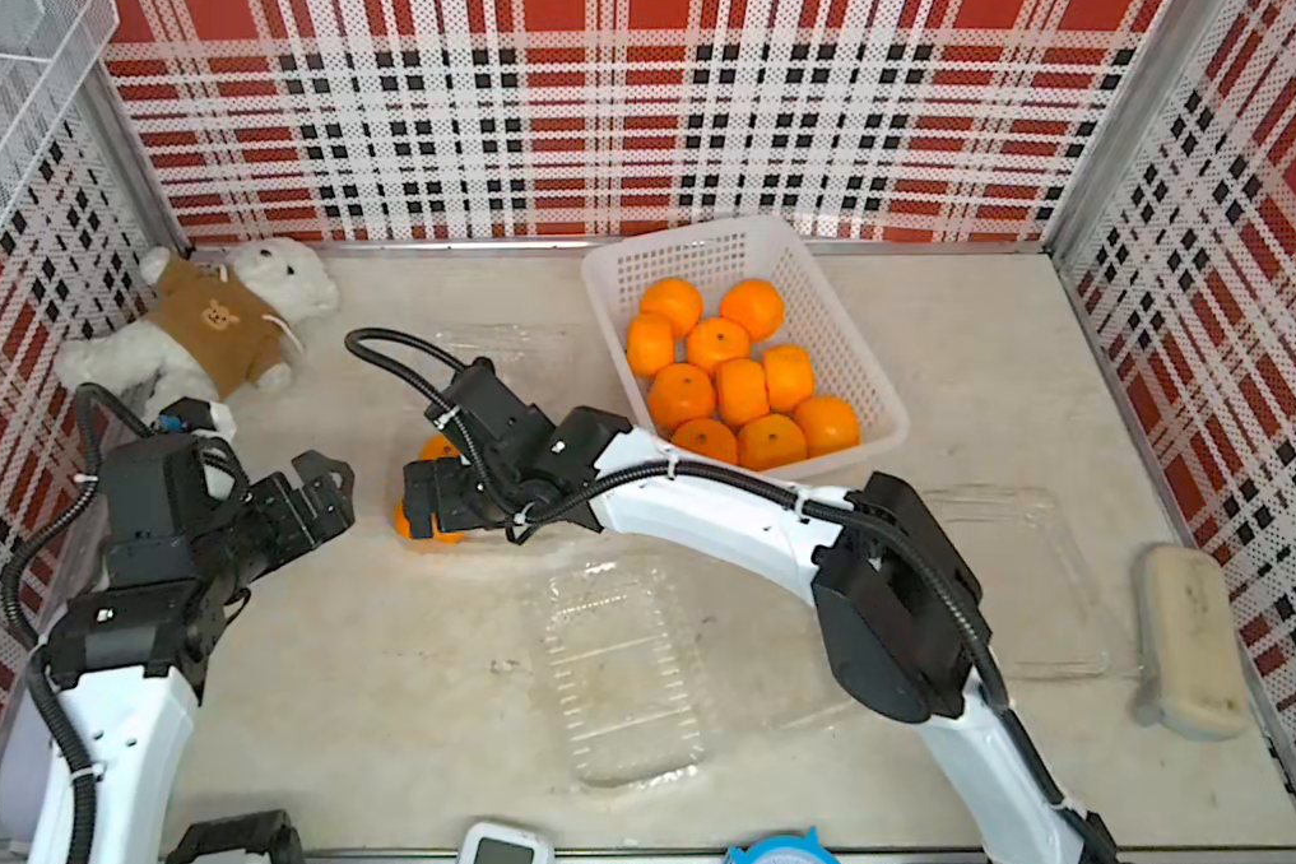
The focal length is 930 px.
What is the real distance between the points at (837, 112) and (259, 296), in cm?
72.8
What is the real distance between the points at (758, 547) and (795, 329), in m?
0.574
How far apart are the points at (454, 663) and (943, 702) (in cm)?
48.3
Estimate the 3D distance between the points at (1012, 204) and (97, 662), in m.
1.153
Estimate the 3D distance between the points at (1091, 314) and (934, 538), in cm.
79.9
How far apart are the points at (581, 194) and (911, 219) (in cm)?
44.4
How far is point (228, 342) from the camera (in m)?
1.048
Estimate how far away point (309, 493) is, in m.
0.707
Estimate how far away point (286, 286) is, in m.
1.103
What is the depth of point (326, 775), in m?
0.829
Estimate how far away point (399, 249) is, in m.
1.295
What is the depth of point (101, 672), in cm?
51.0
